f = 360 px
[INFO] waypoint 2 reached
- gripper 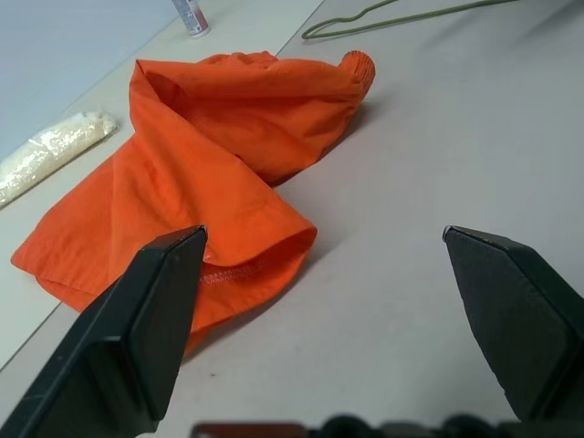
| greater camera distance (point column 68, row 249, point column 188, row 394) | point column 68, row 249 |
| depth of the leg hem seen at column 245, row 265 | 8 in |
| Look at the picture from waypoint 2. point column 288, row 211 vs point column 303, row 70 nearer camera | point column 288, row 211 |
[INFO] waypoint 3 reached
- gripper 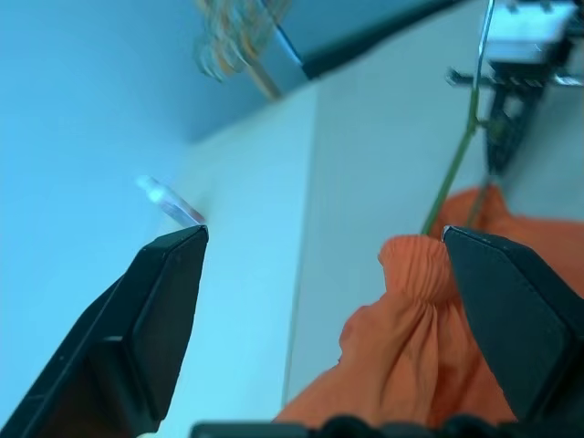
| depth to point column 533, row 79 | 11 in |
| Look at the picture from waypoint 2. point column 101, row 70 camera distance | 25 in |
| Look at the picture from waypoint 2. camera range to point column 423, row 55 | 13 in |
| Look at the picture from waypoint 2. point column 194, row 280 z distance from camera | 4 in |
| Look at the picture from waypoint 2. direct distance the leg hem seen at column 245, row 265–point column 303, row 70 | 6 in |
